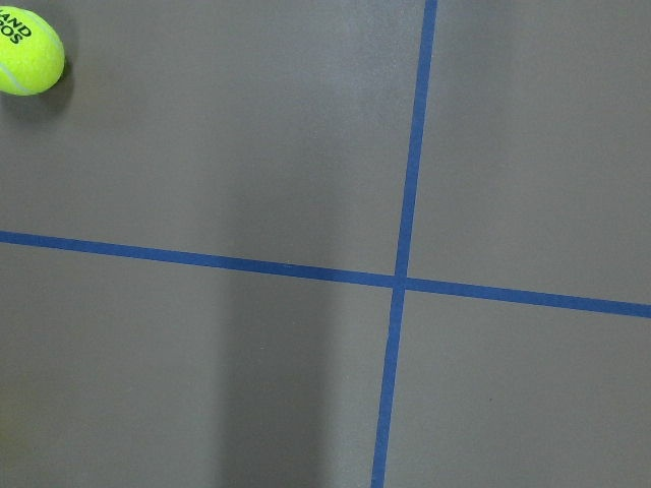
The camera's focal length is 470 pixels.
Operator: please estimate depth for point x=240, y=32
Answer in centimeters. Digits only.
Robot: 40.5
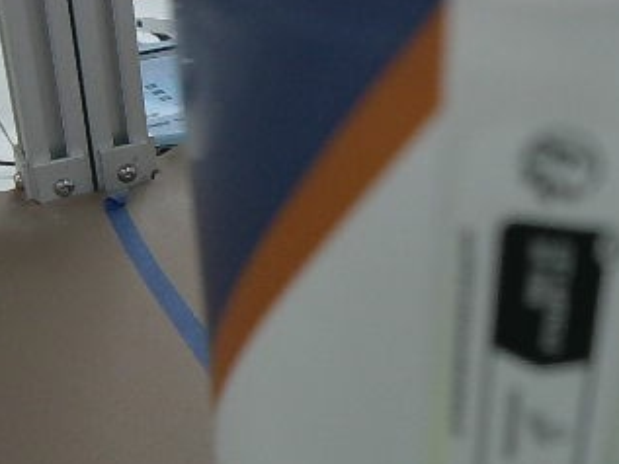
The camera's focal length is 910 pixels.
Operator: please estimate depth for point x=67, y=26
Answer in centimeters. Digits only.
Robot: 45.9
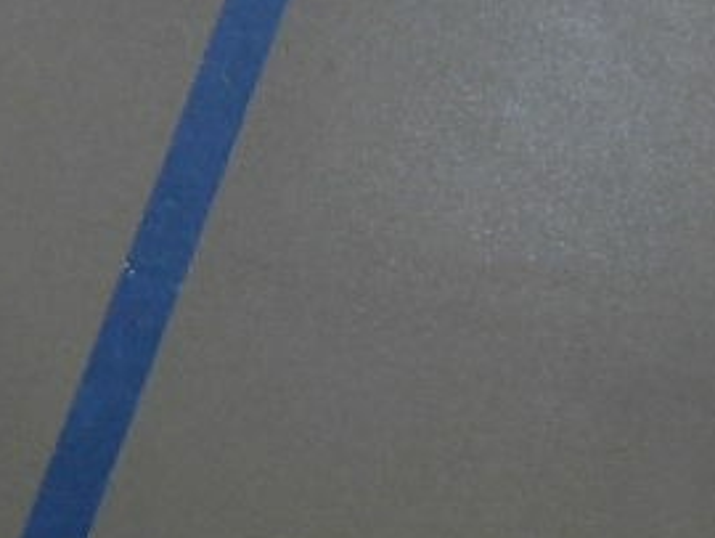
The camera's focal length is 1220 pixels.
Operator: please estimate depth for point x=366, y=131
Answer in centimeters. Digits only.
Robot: 21.4
